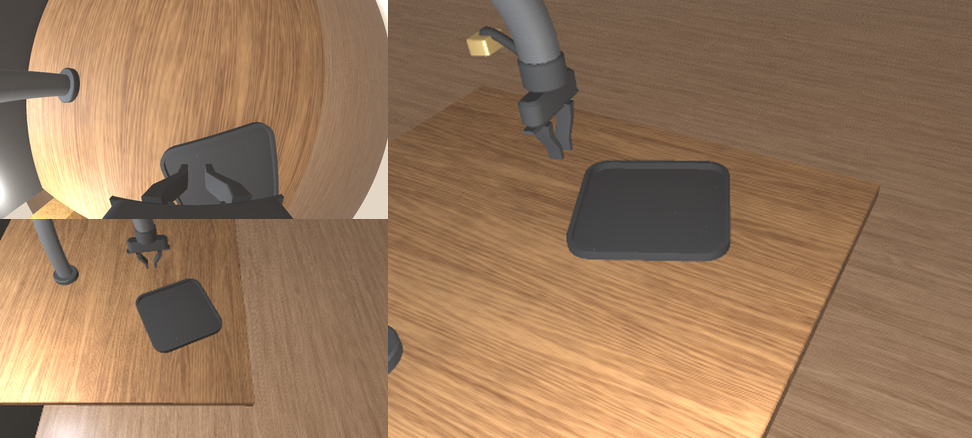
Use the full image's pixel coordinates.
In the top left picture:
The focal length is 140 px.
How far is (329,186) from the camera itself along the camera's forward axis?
106.8 cm

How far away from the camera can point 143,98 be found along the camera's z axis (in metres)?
0.276

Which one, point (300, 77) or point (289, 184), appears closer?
point (300, 77)

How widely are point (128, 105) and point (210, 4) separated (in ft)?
0.916

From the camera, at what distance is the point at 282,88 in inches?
10.57

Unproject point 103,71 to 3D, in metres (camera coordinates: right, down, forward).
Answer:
(-0.201, -0.085, 0.271)

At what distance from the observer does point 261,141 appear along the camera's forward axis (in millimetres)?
278

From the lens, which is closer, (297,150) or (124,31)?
(124,31)

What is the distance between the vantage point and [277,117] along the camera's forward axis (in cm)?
27.5

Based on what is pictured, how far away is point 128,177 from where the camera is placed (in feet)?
0.973

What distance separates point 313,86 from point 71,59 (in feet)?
2.040

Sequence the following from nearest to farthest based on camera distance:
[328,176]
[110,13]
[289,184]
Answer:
[110,13] → [289,184] → [328,176]

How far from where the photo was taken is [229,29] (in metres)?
0.258

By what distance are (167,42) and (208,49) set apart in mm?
82

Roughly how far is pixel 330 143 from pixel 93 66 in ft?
6.220

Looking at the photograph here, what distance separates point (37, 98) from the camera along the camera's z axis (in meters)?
0.282

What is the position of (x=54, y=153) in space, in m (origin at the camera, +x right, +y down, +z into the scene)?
(-0.465, 0.148, 0.300)

